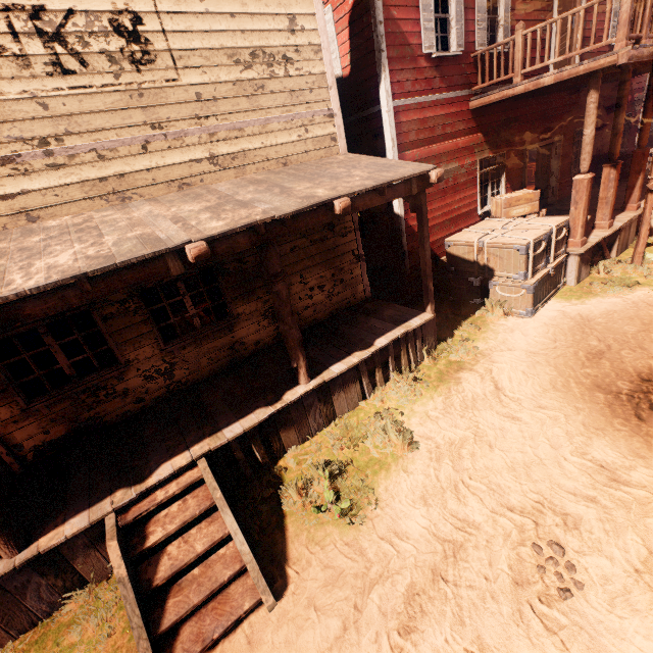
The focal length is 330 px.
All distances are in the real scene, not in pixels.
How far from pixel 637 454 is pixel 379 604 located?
3796 millimetres

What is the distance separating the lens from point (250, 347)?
6699 mm

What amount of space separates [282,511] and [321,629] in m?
1.46

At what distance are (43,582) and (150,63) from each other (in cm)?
687

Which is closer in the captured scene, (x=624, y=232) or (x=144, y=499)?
(x=144, y=499)

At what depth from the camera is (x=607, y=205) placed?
8688 mm

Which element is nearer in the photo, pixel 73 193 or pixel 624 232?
pixel 73 193

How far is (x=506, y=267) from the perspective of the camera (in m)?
7.52

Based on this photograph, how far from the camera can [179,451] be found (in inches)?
182

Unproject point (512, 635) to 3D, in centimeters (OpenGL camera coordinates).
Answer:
(171, -283, -299)

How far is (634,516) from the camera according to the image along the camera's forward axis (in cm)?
361

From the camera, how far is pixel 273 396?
5309 mm

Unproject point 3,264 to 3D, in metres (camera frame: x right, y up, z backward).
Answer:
(-3.25, 0.62, -3.28)

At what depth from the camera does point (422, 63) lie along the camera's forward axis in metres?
7.47

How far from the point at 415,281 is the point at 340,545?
710 centimetres

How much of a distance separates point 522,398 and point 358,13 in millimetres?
8307

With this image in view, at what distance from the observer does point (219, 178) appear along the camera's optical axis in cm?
556

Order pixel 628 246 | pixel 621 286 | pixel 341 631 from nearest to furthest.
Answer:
1. pixel 341 631
2. pixel 621 286
3. pixel 628 246

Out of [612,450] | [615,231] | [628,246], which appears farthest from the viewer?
[628,246]

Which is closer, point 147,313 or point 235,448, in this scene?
point 235,448

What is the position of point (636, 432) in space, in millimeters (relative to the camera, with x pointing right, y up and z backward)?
(4290, -1463, -4523)

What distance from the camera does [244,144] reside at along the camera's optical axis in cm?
564

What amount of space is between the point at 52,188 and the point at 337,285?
5.12 metres
